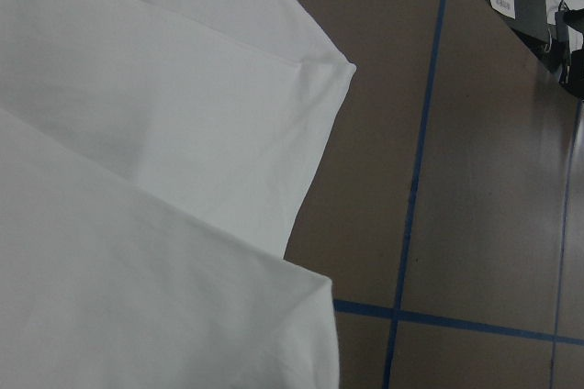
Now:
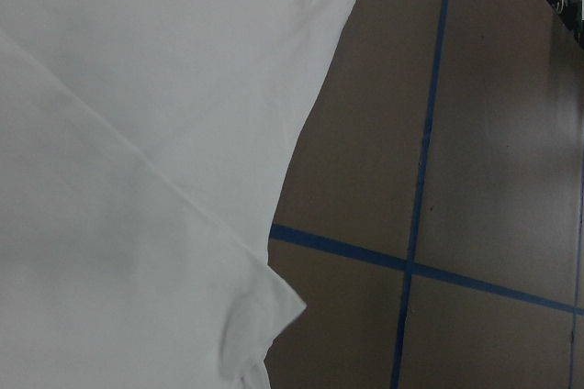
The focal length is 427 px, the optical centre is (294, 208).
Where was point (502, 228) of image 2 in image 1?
[484, 270]
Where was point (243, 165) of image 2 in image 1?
[250, 244]
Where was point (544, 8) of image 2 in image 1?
[528, 58]
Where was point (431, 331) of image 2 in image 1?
[415, 371]
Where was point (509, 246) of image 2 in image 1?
[490, 285]
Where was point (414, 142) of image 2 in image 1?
[401, 202]
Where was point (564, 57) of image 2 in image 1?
[548, 101]
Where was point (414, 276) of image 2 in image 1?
[400, 322]
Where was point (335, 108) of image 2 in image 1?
[330, 183]
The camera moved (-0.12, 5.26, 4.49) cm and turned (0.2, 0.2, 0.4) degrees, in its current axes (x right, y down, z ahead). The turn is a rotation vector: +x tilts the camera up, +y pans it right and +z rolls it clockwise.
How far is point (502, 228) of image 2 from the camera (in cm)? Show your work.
Match in image 1: (484, 270)
Lens distortion: small
With the camera's turn undone = (484, 270) rotated by (-0.2, -0.2, -0.4) degrees = (483, 270)
Shift in y = 270 - 228 = 42 px
Pixels from centre = 270 - 208 = 62 px
Depth = (focal length * move down - pixels from centre * move ahead) / shift = (427 * 5.26 - 62 * 4.49) / 42 = (2246.02 - 278.38) / 42 = 1967.64 / 42 = 46.8 cm
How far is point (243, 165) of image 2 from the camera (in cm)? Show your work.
Match in image 1: (250, 244)
Lens distortion: small
With the camera's turn undone = (250, 244) rotated by (-0.2, -0.2, -0.4) degrees = (249, 246)
Shift in y = 246 - 165 = 81 px
Pixels from centre = 246 - 208 = 38 px
Depth = (focal length * move down - pixels from centre * move ahead) / shift = (427 * 5.26 - 38 * 4.49) / 81 = (2246.02 - 170.62) / 81 = 2075.4 / 81 = 25.6 cm
